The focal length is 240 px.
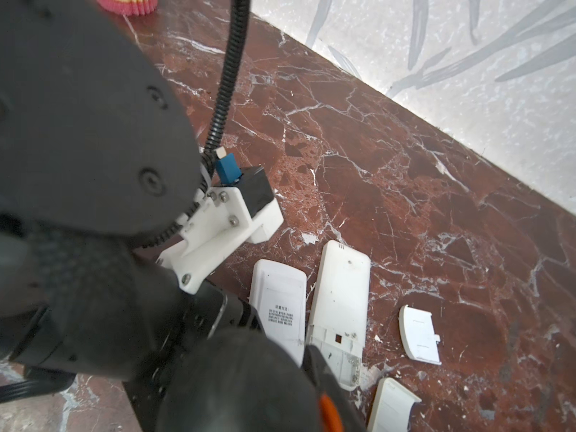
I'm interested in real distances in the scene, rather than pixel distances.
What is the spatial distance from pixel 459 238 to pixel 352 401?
37.0 cm

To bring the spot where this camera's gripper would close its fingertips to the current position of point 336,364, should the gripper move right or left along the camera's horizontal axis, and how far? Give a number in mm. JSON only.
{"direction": "right", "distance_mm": 54}

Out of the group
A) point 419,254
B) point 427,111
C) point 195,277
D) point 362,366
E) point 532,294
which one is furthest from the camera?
point 427,111

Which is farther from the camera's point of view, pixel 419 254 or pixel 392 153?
pixel 392 153

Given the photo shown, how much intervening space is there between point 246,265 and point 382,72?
485 millimetres

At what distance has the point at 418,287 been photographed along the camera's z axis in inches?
12.23

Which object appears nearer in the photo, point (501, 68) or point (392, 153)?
point (392, 153)

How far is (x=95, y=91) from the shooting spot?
47 mm

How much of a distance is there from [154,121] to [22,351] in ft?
0.317

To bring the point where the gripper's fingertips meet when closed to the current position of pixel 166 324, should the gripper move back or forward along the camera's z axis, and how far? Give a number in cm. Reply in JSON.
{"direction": "forward", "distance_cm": 2.0}

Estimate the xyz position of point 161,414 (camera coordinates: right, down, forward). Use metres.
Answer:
(-0.035, 0.051, 0.063)

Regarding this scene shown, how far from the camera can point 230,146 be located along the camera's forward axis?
0.324 m

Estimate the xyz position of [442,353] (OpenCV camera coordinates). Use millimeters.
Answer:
(163, 137, 279)

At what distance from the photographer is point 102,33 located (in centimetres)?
5.4

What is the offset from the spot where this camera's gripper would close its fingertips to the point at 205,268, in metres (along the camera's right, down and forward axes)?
(-0.034, -0.024, 0.038)

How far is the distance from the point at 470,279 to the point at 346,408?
1.131 feet

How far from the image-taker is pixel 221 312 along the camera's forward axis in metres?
0.111

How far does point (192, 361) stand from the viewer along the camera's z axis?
6.5 cm

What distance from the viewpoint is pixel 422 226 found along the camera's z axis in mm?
364

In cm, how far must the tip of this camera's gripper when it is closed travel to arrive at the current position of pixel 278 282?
14.4

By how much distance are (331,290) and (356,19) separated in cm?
49.7

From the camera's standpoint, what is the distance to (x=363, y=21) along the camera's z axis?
19.27 inches

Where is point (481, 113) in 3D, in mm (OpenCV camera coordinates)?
(354, -177, 500)

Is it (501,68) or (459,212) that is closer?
(459,212)

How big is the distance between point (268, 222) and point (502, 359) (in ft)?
1.040

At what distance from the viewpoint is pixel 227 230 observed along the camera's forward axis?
159mm

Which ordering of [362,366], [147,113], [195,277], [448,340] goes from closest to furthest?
[147,113], [195,277], [362,366], [448,340]
